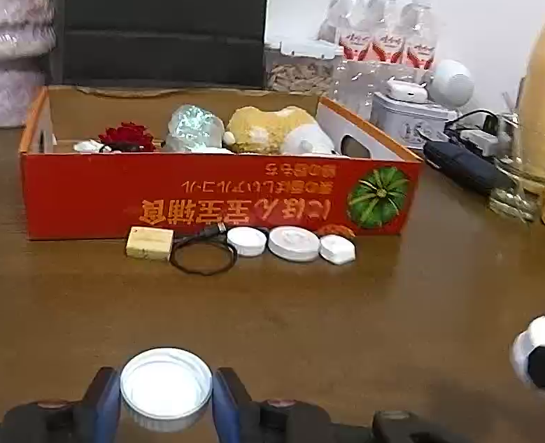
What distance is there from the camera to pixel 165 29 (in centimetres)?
61.5

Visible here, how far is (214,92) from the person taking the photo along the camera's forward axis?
0.589 m

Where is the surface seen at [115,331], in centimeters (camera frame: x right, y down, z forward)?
(-9.2, 6.5, 29.3)

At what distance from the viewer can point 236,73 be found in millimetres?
662

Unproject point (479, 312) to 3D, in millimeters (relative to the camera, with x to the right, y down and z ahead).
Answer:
(162, 66, 377)

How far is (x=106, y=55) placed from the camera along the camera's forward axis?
609 millimetres

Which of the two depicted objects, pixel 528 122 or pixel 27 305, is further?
pixel 528 122

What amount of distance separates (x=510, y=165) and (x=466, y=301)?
249mm

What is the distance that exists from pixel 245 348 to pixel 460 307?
0.589ft

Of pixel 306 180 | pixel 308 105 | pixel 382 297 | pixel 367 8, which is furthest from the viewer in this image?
pixel 367 8

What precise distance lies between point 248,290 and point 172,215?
0.284 feet

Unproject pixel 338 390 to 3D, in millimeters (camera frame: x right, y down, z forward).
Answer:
(39, 93, 280)

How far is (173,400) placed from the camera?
13.5 cm

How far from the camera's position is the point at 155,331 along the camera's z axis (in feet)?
0.983

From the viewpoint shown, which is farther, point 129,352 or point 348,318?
point 348,318

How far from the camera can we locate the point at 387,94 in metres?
0.762

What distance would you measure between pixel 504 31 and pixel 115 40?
68.4cm

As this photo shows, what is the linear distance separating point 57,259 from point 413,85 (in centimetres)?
60.0

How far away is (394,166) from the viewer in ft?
1.426

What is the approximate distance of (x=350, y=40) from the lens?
74.3 centimetres

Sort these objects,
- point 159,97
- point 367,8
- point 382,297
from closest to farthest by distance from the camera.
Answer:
point 382,297, point 159,97, point 367,8

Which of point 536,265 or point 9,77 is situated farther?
point 9,77

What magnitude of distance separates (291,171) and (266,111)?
0.750 feet
